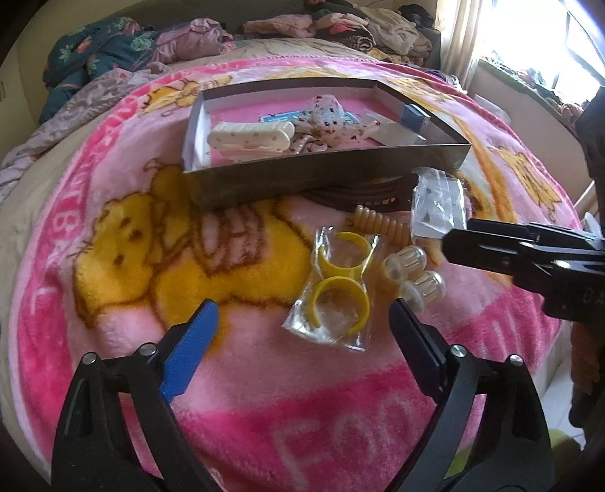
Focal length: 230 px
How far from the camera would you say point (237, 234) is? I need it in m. about 0.165 m
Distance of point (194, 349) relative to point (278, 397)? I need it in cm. about 5.8 cm
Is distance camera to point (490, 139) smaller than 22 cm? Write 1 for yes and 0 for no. 0
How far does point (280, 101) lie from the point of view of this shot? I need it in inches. about 12.2 in
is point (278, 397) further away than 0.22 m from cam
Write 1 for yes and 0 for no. 0
